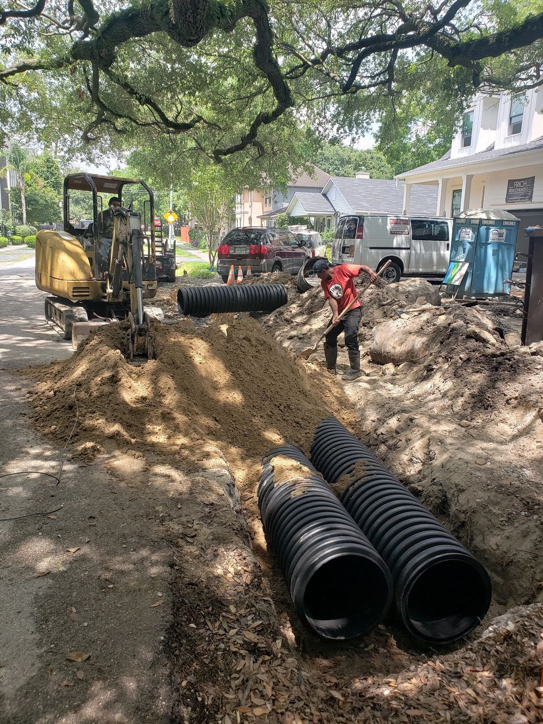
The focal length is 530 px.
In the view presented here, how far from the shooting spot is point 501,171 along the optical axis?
22.4 metres

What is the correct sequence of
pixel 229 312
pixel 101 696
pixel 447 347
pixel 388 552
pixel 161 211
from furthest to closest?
pixel 161 211
pixel 229 312
pixel 447 347
pixel 388 552
pixel 101 696

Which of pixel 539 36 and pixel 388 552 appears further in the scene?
pixel 539 36

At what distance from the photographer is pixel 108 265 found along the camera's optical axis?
10.5m

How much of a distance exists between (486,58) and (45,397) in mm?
14390

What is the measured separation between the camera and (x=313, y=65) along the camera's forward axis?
1400 centimetres

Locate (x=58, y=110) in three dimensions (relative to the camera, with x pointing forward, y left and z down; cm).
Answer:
(1798, 729, -860)

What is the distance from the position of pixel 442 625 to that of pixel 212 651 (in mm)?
1830

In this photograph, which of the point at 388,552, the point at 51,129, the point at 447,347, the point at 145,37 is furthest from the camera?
the point at 51,129

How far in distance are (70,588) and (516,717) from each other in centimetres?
248

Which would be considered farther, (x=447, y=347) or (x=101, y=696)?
(x=447, y=347)

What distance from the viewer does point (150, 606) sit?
122 inches

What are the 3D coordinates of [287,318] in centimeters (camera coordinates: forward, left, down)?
(1300, -39, -108)

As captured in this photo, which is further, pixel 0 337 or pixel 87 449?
pixel 0 337

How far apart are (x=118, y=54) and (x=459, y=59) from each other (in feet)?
28.2

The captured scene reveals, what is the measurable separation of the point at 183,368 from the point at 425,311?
16.5 ft

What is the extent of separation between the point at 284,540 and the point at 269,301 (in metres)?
6.65

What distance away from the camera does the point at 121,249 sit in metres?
8.40

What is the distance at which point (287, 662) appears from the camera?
2945 millimetres

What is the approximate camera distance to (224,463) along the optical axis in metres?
5.14

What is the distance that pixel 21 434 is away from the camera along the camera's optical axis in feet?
18.4

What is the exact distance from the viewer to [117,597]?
124 inches

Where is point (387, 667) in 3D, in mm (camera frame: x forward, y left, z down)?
(3467, -767, 2016)
